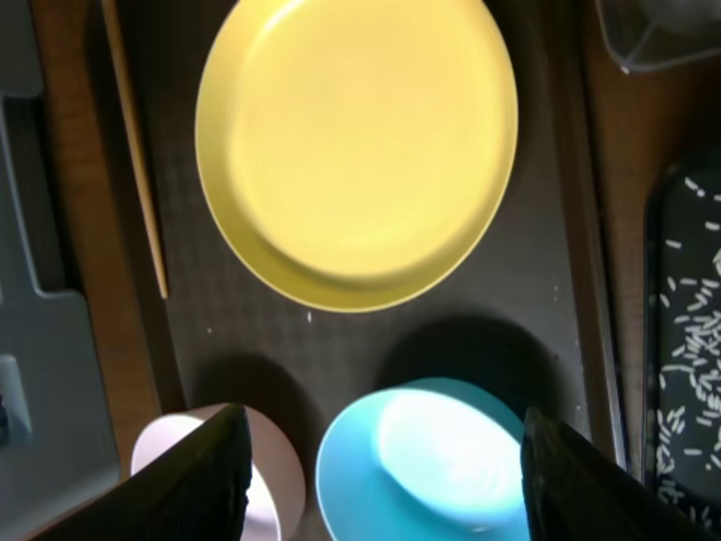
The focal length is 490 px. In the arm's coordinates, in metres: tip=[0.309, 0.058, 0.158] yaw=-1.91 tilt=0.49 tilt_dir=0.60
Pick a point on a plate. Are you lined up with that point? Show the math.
Plate: pixel (356, 125)
Going straight down, the gripper lands at: (513, 295)
Offset right in the image ≈ -0.085 m
Offset up in the image ≈ 0.085 m
Image right, in the arm's axes = (cos(yaw), sin(yaw)) = (cos(-1.91), sin(-1.91)) = (-0.333, -0.943)
Image up, in the arm's axes = (-sin(yaw), cos(yaw)) = (0.943, -0.333)
Move = offset right × image right + offset up × image up = -0.085 × (-0.333, -0.943) + 0.085 × (0.943, -0.333) = (0.108, 0.052) m
Target = tip + move = (0.309, 0.058) + (0.108, 0.052) = (0.417, 0.110) m
Distance to move = √(0.108² + 0.052²) = 0.120 m
Lined up (within 0.02 m)? 0.120 ≥ 0.02, so no
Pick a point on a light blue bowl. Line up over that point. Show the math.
Light blue bowl: pixel (419, 453)
Going straight down, the gripper lands at: (513, 295)
Offset right in the image ≈ -0.047 m
Offset up in the image ≈ -0.094 m
Image right, in the arm's axes = (cos(yaw), sin(yaw)) = (cos(-1.91), sin(-1.91)) = (-0.333, -0.943)
Image up, in the arm's axes = (-sin(yaw), cos(yaw)) = (0.943, -0.333)
Move = offset right × image right + offset up × image up = -0.047 × (-0.333, -0.943) + (-0.094) × (0.943, -0.333) = (-0.073, 0.076) m
Target = tip + move = (0.309, 0.058) + (-0.073, 0.076) = (0.236, 0.134) m
Distance to move = √((-0.073)² + 0.076²) = 0.105 m
Lined up before moving (within 0.02 m)? 0.105 ≥ 0.02, so no
